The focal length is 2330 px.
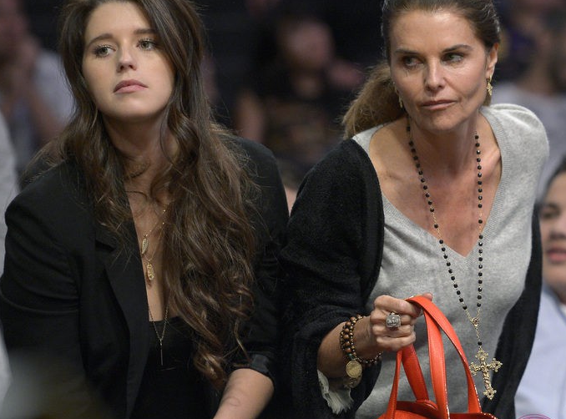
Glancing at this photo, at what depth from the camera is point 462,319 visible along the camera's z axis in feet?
15.1

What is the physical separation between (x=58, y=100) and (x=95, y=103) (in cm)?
638

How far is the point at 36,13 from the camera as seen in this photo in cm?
1346

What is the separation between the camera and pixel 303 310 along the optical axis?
4.57m

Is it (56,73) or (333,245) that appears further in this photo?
(56,73)

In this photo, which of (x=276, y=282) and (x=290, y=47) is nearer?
(x=276, y=282)

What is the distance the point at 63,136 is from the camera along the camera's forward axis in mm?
4832

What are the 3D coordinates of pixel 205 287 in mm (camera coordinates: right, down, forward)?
(-155, 157, 4686)

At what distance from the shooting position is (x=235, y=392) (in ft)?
15.2

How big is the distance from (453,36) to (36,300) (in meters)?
0.95

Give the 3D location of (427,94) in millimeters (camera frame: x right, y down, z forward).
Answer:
(278, -220, 4466)

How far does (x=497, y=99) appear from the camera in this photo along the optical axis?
1138 centimetres

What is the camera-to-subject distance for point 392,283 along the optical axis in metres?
4.55

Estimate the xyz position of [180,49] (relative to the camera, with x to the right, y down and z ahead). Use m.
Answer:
(-0.21, -0.32, 4.72)

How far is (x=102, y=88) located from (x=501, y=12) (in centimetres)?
831

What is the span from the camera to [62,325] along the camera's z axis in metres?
4.53

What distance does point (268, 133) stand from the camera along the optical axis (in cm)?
1115

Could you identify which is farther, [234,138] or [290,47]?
[290,47]

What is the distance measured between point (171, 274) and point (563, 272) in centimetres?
223

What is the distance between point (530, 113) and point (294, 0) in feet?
22.6

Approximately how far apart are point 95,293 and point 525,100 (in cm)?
721
